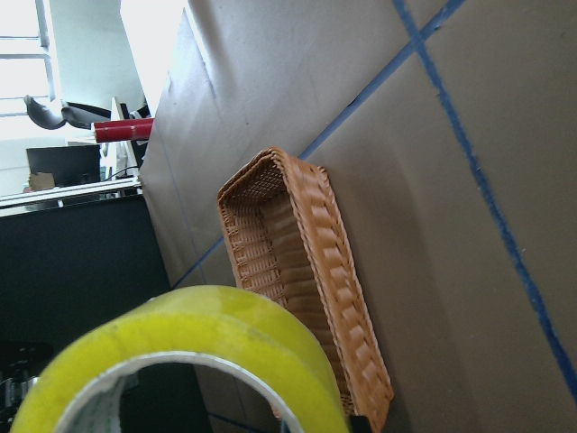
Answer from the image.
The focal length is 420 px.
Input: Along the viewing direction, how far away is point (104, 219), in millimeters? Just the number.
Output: 1374
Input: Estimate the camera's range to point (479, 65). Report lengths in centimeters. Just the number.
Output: 29.7
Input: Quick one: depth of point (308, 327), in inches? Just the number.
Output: 23.0
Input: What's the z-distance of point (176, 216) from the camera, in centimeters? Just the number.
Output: 111.6
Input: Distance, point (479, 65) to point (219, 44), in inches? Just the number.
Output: 18.6
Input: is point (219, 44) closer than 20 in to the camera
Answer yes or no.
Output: No.
